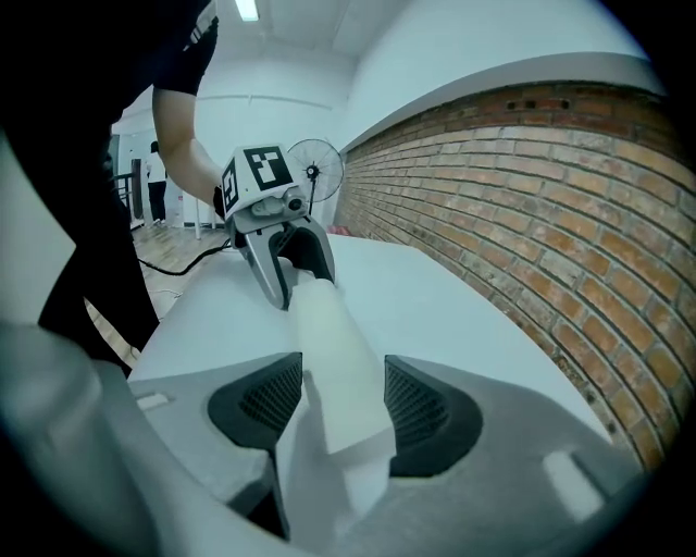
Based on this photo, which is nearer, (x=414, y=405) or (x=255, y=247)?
(x=414, y=405)

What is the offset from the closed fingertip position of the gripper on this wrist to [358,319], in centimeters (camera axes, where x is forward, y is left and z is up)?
(11.2, -2.3, -0.6)

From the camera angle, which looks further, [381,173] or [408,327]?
[381,173]

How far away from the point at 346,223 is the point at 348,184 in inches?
22.49

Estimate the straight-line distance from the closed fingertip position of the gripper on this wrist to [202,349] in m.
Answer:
0.136

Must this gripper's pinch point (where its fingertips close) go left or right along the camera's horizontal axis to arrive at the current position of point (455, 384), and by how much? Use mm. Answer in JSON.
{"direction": "right", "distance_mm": 56}

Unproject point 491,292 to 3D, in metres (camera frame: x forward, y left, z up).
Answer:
(0.403, -0.437, -0.049)

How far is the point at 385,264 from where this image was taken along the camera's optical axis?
1.361 ft

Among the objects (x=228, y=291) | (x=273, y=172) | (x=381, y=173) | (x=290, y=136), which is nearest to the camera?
(x=273, y=172)

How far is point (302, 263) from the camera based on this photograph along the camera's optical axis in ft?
0.842

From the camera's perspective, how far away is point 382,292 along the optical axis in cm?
29.5

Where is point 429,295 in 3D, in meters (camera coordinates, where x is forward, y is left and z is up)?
(0.319, -0.171, -0.040)

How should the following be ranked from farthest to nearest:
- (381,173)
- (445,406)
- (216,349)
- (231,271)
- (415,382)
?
(381,173)
(231,271)
(216,349)
(415,382)
(445,406)

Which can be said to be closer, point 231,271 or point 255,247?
point 255,247

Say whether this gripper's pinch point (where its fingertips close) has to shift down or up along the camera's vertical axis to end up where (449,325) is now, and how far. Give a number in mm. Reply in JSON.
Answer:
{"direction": "down", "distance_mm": 29}

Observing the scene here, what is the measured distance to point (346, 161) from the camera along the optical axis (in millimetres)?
2214

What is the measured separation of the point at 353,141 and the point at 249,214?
1886mm

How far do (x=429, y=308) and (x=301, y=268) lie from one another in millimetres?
234

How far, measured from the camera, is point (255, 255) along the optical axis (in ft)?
0.549

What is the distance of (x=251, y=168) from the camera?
148mm

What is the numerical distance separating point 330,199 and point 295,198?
249.6 cm

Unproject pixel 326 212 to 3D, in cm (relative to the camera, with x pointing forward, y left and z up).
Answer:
(249.6, 31.6, 100.6)

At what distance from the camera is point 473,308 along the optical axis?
0.307 metres

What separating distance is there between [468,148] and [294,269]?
0.753 meters

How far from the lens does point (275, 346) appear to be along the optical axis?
152mm

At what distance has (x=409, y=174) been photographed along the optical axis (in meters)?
0.816

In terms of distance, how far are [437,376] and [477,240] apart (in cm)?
57.5
